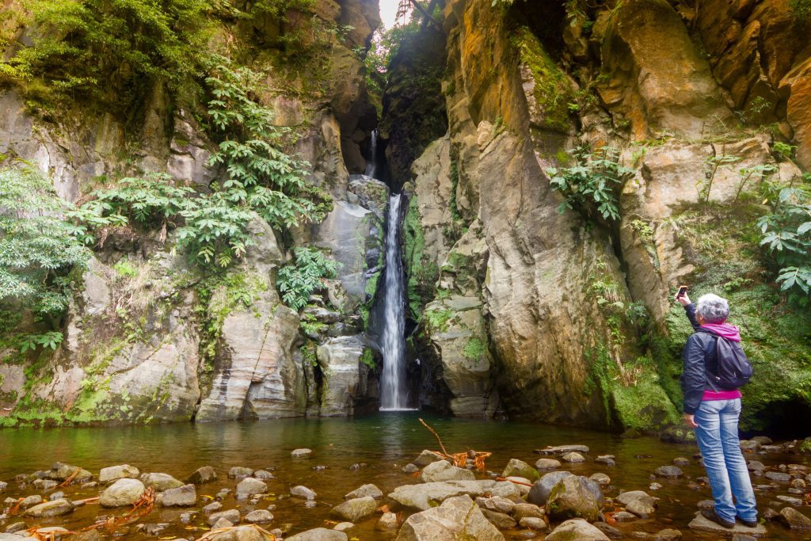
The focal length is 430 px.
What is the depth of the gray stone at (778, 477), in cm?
440.2
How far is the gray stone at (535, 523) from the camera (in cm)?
326.2
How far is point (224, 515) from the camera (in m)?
3.45
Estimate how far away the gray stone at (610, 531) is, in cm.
310.0
